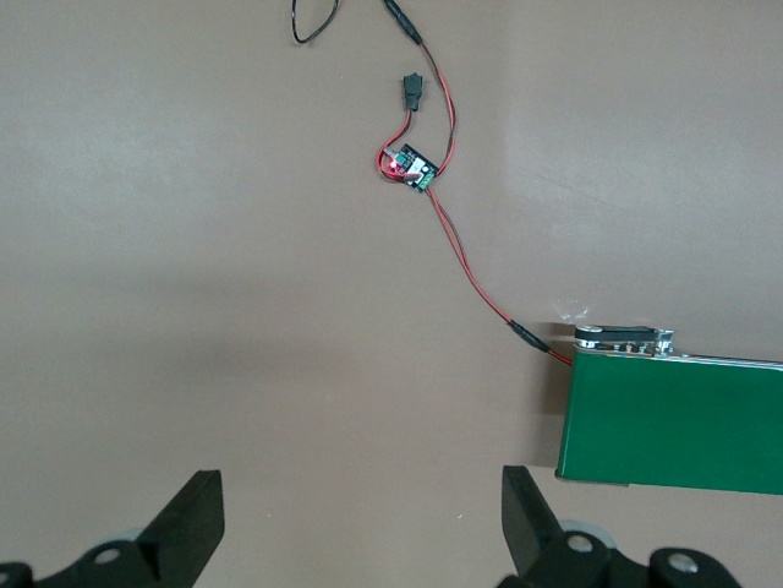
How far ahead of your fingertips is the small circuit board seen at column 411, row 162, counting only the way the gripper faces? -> ~39.8 centimetres
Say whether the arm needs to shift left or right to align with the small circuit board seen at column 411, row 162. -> right
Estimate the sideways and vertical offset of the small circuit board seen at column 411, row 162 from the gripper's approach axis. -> right 2.8 centimetres; up 18.5 centimetres
